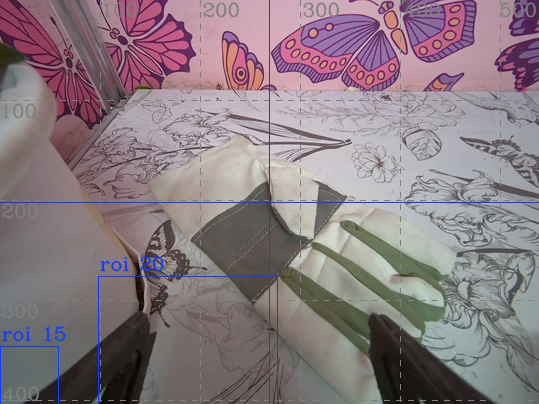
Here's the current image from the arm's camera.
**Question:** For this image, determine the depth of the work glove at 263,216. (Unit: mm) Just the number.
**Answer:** 217

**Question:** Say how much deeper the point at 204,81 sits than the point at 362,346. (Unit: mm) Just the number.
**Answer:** 269

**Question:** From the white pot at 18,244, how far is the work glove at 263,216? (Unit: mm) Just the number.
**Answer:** 163

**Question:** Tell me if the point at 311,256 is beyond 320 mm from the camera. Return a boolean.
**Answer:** false

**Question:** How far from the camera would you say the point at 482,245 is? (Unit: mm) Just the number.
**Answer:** 207

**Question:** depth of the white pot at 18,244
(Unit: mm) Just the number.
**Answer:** 76

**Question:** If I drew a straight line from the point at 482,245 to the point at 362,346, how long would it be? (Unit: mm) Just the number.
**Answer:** 149

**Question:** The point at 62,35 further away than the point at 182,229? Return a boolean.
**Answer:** true

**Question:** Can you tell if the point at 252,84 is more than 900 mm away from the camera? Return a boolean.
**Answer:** false

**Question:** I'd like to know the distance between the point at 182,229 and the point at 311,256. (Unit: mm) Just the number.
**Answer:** 120

